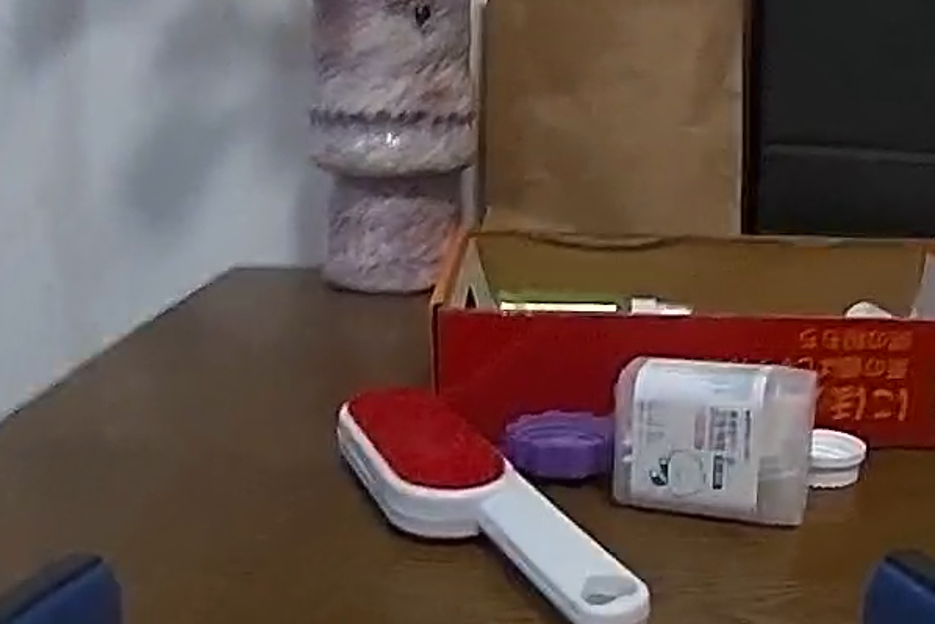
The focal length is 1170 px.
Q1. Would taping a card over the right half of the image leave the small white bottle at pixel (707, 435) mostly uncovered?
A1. no

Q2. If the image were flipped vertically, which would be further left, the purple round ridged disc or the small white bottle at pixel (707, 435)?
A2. the purple round ridged disc

